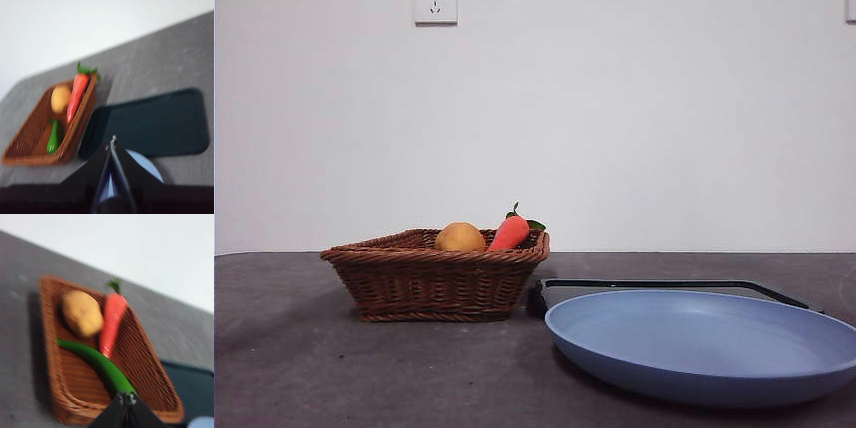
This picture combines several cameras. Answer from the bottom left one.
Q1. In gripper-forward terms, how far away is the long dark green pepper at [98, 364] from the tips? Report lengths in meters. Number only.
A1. 0.290

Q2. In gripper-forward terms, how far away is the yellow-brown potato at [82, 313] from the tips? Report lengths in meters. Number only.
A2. 0.345

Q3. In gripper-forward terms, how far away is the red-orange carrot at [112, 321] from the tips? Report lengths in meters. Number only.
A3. 0.383

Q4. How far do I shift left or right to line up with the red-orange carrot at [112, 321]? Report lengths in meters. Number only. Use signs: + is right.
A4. -0.026

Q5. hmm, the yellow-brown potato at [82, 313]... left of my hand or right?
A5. left

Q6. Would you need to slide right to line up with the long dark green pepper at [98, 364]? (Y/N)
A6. N

